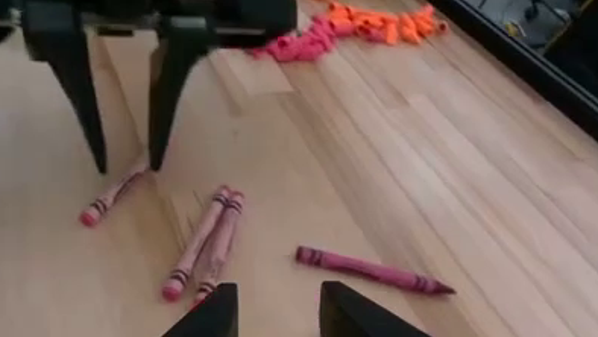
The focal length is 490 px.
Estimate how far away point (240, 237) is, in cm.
28.2
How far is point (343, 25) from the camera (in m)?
0.473
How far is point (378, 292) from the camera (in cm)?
27.3
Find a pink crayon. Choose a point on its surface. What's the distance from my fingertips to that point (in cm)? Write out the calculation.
Where the fingertips would meet: pixel (287, 299), depth ≈ 10.9 cm
Pink crayon: pixel (404, 280), depth ≈ 27.5 cm
Ahead = object depth - fingertip depth = 27.5 - 10.9 = 16.6 cm
Right of the fingertips ≈ 8.2 cm
Down from the fingertips ≈ 1.8 cm
Straight-line distance = sqrt(ahead^2 + right^2 + down^2) = sqrt(16.6^2 + 8.2^2 + 1.8^2) = 18.6 cm
